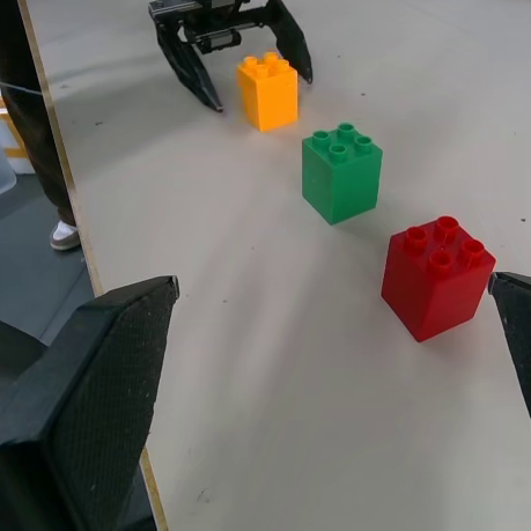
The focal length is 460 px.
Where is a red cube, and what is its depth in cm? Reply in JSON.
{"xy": [436, 275], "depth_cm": 17.1}
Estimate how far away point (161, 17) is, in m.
0.32
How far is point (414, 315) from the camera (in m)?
0.19
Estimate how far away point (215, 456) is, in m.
0.16
